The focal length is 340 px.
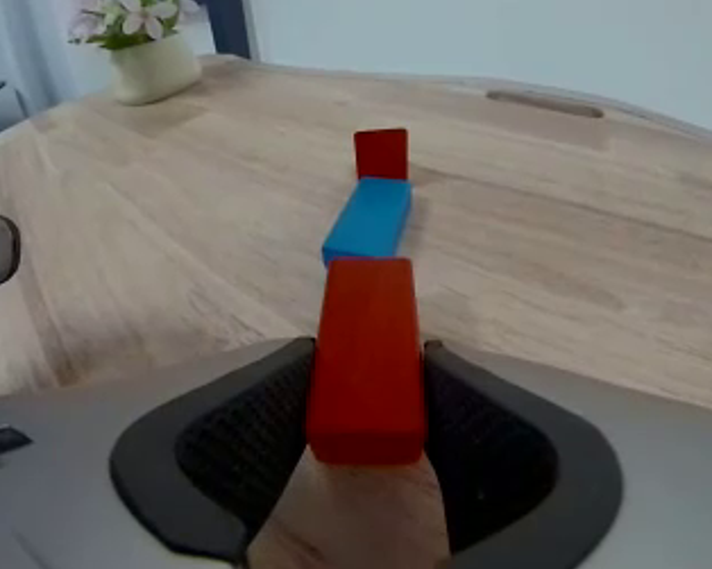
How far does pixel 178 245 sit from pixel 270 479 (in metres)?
0.134

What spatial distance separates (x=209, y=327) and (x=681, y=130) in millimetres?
399

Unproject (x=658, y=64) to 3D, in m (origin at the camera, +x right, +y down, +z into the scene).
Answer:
(0.547, -0.344, 0.389)

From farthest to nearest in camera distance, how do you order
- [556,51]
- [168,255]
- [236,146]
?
[556,51], [236,146], [168,255]

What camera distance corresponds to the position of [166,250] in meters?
0.179

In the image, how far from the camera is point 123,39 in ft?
0.955

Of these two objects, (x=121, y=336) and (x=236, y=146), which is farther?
(x=236, y=146)

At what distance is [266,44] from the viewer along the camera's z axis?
0.820 metres

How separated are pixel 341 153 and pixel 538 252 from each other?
0.151 m

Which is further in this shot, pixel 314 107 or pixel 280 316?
pixel 314 107

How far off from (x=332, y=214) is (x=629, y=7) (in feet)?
2.127

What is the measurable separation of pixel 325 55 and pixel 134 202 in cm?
76.0

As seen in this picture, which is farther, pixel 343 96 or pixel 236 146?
pixel 343 96

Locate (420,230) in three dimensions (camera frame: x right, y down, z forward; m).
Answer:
(0.033, -0.027, 0.174)

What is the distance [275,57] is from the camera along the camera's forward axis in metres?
0.838

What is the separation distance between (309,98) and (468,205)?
231mm

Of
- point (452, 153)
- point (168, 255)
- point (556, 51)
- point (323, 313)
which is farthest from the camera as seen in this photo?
point (556, 51)

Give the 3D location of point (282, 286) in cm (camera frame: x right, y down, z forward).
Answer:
(-3.3, 0.2, 15.8)

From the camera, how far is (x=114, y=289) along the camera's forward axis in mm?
162

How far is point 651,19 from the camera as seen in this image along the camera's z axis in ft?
1.117

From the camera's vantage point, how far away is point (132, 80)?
33.5 centimetres

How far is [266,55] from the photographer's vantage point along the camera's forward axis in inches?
33.48

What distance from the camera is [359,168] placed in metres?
0.185
